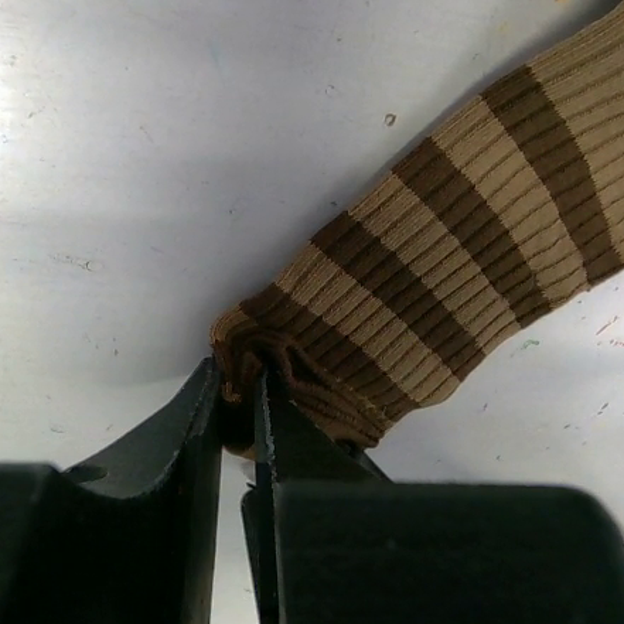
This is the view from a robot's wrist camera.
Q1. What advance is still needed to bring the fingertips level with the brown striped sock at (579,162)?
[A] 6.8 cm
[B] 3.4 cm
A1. B

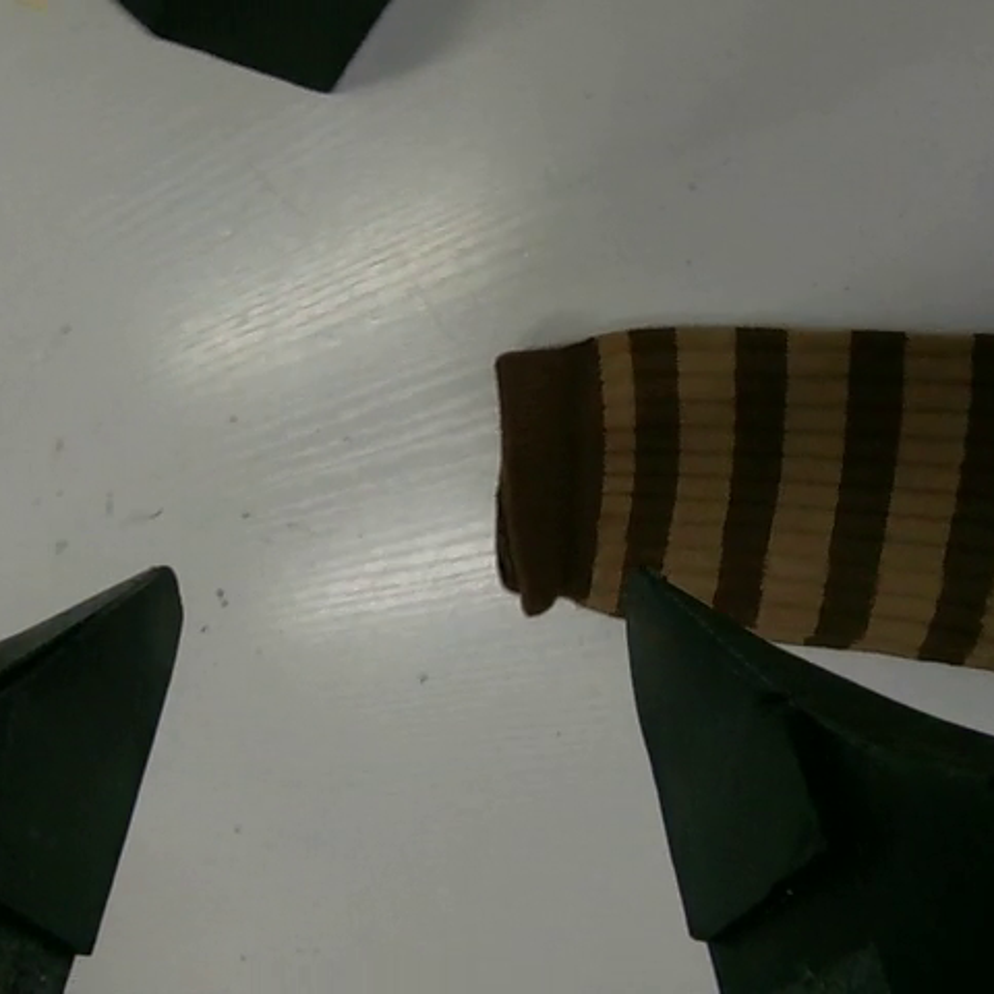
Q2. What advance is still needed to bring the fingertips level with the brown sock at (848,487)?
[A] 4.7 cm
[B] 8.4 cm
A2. A

